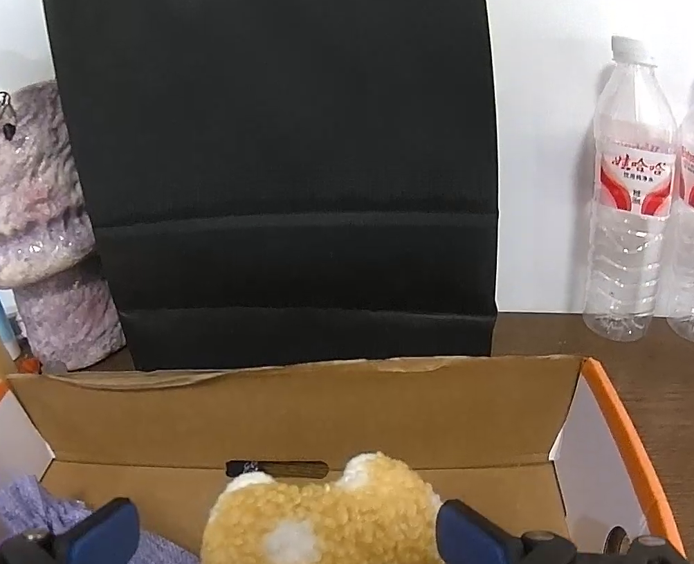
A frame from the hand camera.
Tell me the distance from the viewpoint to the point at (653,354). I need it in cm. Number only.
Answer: 34.5
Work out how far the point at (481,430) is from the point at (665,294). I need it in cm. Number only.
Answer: 24.1
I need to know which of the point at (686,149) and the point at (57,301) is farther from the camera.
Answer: point at (57,301)
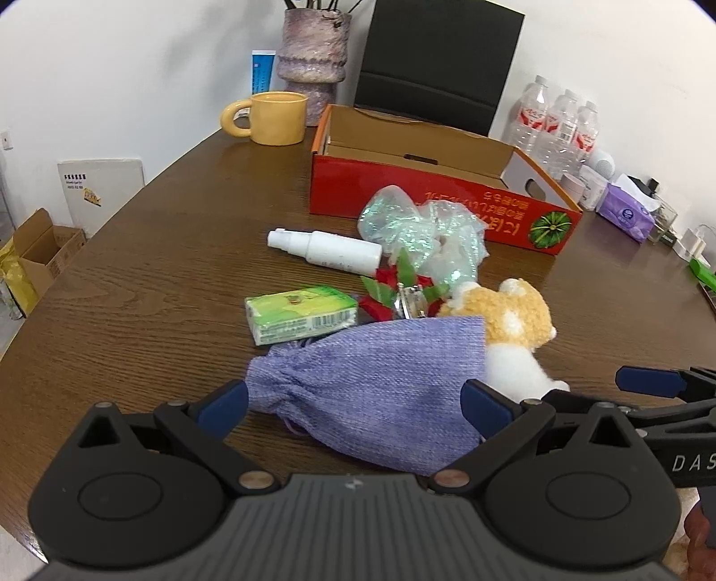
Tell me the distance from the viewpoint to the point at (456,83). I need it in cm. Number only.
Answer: 47.5
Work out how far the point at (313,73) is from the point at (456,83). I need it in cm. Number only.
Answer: 25.2
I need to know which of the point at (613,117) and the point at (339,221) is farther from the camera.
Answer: point at (613,117)
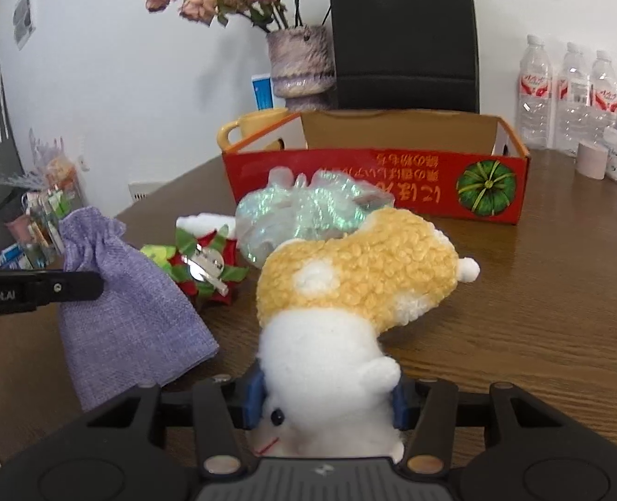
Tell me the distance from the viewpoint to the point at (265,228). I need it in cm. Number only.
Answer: 25.9
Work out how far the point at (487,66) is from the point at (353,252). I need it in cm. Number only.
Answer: 63.3
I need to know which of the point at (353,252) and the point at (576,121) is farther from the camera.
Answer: point at (576,121)
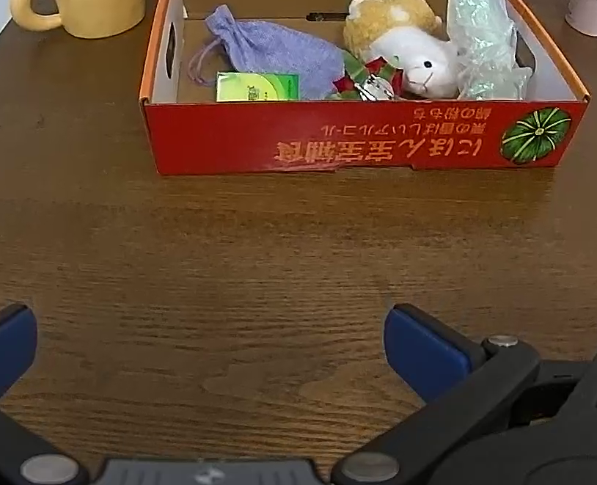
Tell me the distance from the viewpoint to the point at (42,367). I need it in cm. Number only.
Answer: 29.5
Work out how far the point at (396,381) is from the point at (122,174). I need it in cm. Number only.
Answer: 24.5
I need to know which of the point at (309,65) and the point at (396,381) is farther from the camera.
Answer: point at (309,65)
